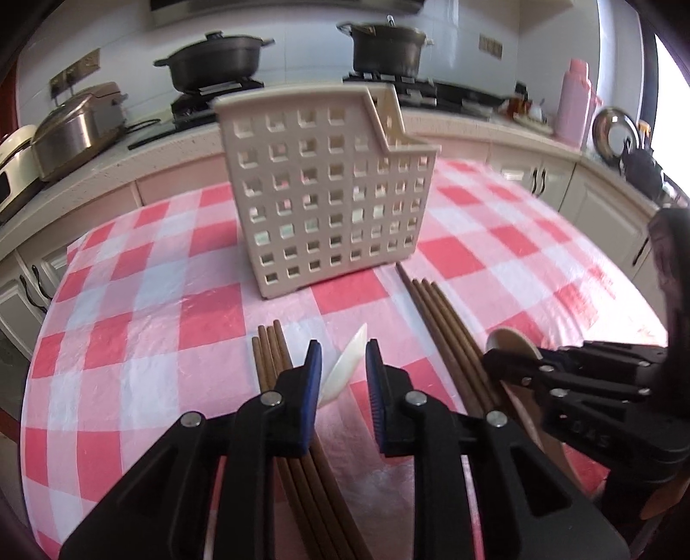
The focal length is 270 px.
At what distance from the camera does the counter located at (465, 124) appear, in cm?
The counter located at (465, 124) sits about 42.7 cm away.
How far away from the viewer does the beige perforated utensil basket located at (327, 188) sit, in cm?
Maybe 15.8 cm.
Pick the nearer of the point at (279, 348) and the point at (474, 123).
The point at (279, 348) is closest.
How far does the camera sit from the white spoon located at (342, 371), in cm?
Its depth is about 15.4 cm.
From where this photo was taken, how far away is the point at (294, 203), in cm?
The camera is 15.6 cm from the point at (294, 203).
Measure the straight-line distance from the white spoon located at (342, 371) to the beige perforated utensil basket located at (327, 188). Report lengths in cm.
My estimate is 11.2 cm.
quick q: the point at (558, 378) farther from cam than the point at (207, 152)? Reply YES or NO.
NO
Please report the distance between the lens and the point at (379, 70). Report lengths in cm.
Depth: 51.4 cm.
